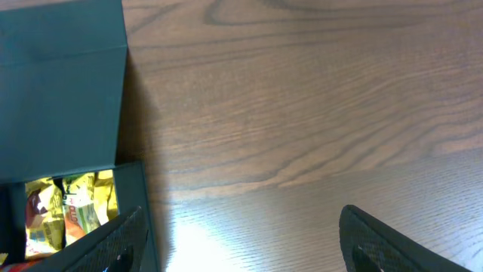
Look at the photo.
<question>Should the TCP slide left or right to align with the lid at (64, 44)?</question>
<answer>left</answer>
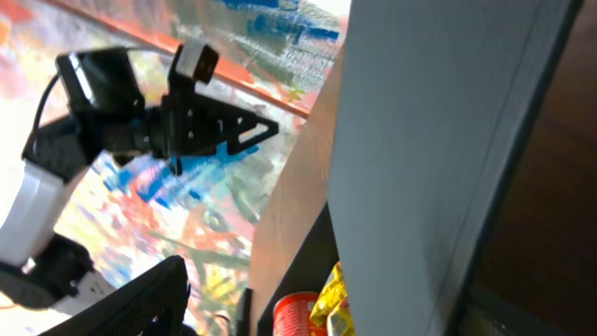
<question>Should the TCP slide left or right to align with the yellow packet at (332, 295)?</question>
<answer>right</answer>
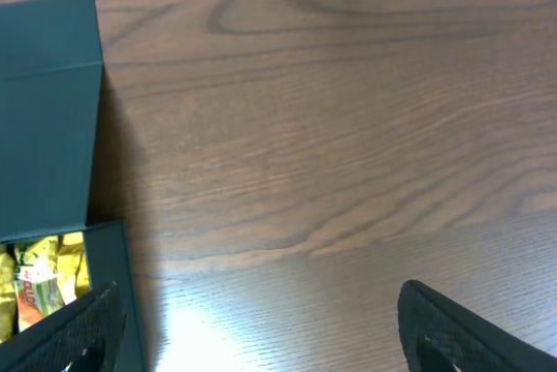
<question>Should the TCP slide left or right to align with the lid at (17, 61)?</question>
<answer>left</answer>
